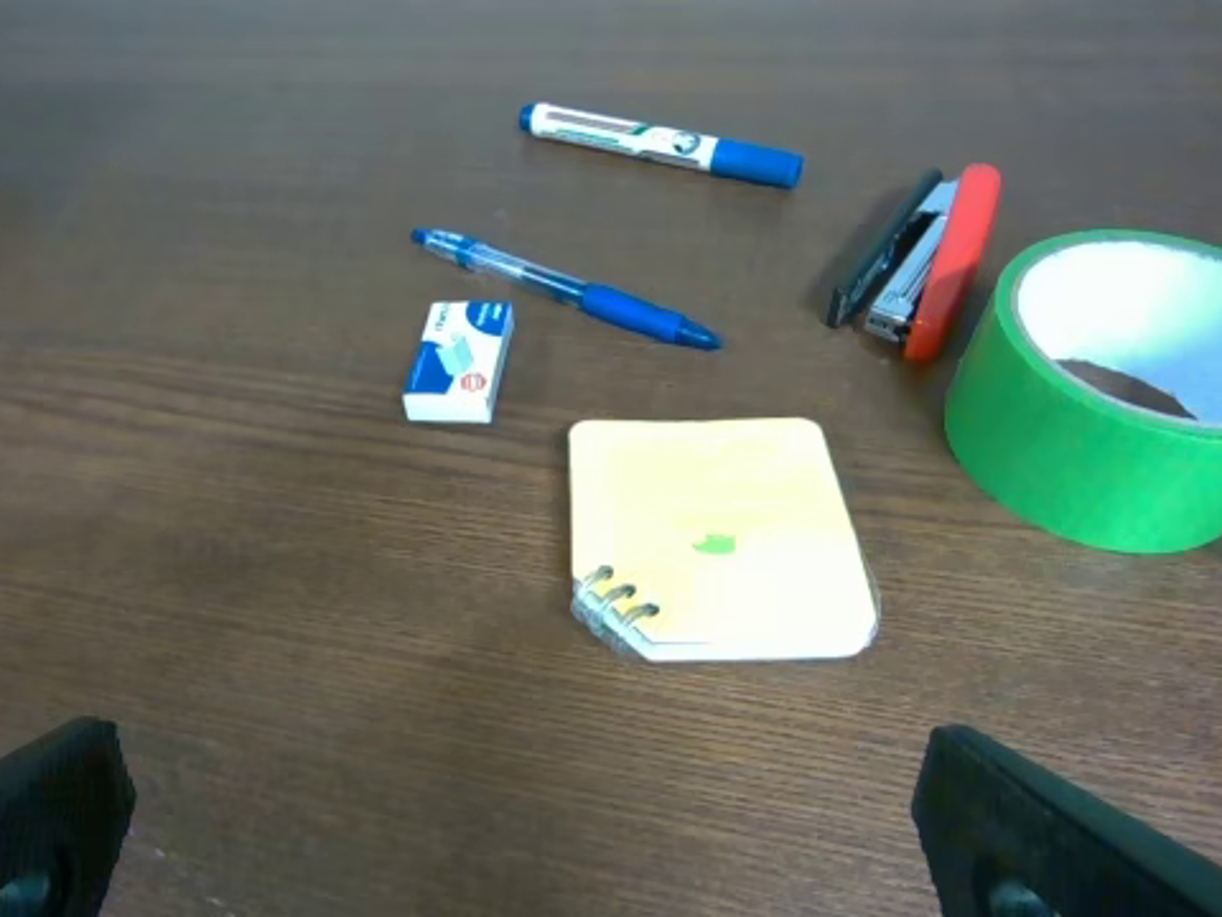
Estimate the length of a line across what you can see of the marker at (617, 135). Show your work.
Physical size ≈ 14.1 cm
Edges: (519, 116), (799, 172)
Apparent size = √((799 − 519)² + (172 − 116)²) = 286 px
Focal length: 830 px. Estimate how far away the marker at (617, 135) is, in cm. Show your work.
Distance from the camera = focal length × physical size / apparent size = 830 × 14.1 / 286 = 40.9 cm
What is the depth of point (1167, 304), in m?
0.26
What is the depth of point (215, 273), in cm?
36.6
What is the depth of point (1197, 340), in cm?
26.1
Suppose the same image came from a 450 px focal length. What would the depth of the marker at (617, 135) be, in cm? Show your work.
Distance from the camera = focal length × physical size / apparent size = 450 × 14.1 / 286 = 22.2 cm
